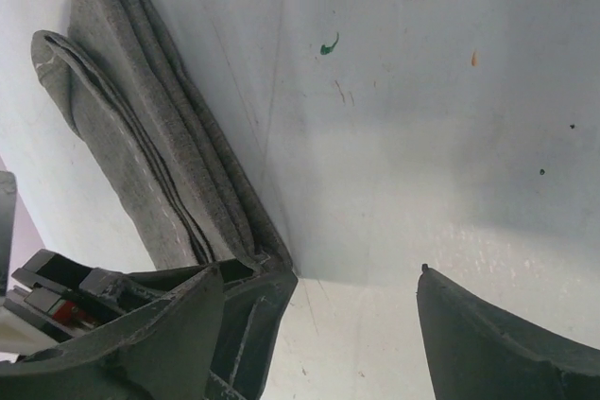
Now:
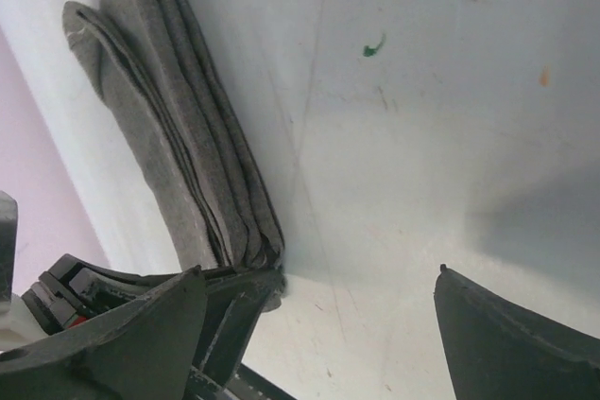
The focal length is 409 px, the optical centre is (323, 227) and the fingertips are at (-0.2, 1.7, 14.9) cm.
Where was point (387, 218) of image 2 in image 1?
[351, 203]
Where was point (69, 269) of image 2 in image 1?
[45, 263]
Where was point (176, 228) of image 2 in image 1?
[157, 250]
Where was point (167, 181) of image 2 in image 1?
[145, 199]
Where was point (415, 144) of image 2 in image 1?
[371, 130]
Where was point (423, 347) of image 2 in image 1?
[392, 326]
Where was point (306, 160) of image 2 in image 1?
[273, 156]
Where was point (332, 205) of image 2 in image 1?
[300, 198]
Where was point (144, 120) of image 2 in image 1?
[117, 140]
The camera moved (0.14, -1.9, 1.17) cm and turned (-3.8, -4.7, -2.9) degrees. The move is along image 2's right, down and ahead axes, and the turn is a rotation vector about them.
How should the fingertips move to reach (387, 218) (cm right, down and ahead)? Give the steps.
In image 1: (351, 203)
Lens distortion: small
Corrected for the turn = (351, 203) rotated by (3.8, 4.7, 2.9) degrees = (387, 178)
Parallax in y = 178 - 218 = -40 px
Pixels from centre = 178 - 227 = -49 px
Depth = (focal length * move down - pixels from centre * move ahead) / parallax = (409 * (-1.9) - (-49) * 1.17) / (-40) = (-777.1 - (-57.33)) / (-40) = -719.77 / (-40) = 18.0 cm
Right of the camera = (x - centre x) * depth / focal length = (387 - 323) * 18.0 / 409 = 2.8 cm
Down from the camera = (y - centre y) * depth / focal length = (218 - 227) * 18.0 / 409 = -0.4 cm
Offset = (right, down, depth) - fingertips = (2.8, -0.4, 18.0) - (-0.2, 1.7, 14.9) = (3.0, -2.1, 3.1) cm
Would the fingertips close on that exact spot? no
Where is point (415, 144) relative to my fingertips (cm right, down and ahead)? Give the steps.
In image 1: (371, 130)
Lens distortion: small
Corrected for the turn = (371, 130) rotated by (3.8, 4.7, 2.9) degrees = (412, 103)
Parallax in y = 103 - 144 = -41 px
Pixels from centre = 103 - 227 = -124 px
Depth = (focal length * move down - pixels from centre * move ahead) / parallax = (409 * (-1.9) - (-124) * 1.17) / (-41) = (-777.1 - (-145.08)) / (-41) = -632.02 / (-41) = 15.4 cm
Right of the camera = (x - centre x) * depth / focal length = (415 - 323) * 15.4 / 409 = 3.5 cm
Down from the camera = (y - centre y) * depth / focal length = (144 - 227) * 15.4 / 409 = -3.1 cm
Offset = (right, down, depth) - fingertips = (3.5, -3.1, 15.4) - (-0.2, 1.7, 14.9) = (3.7, -4.8, 0.5) cm
Would the fingertips close on that exact spot? no
